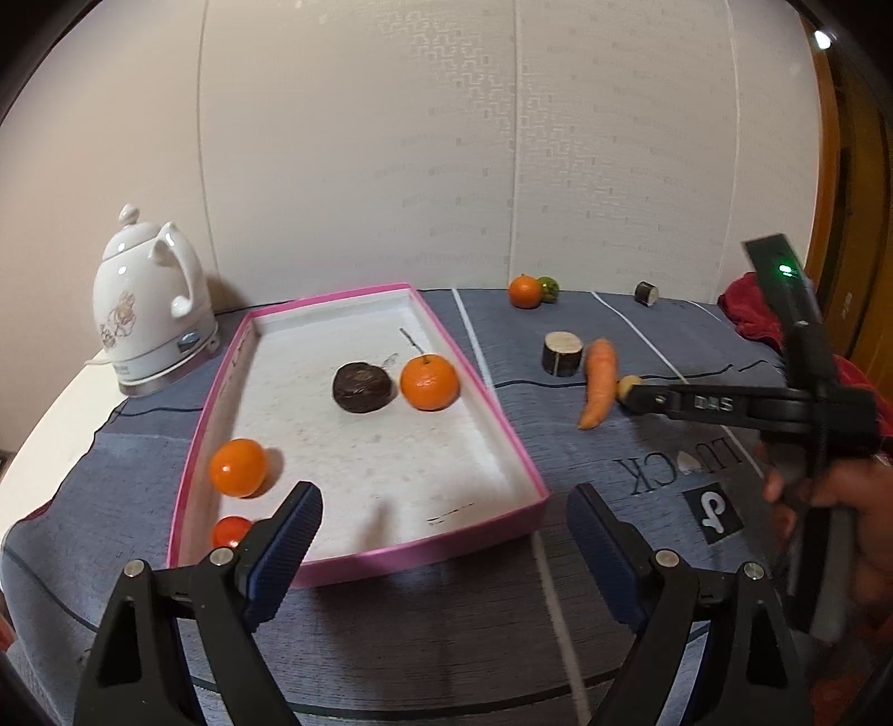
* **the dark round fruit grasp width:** 0.044 m
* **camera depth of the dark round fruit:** 0.227 m
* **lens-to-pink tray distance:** 0.127 m
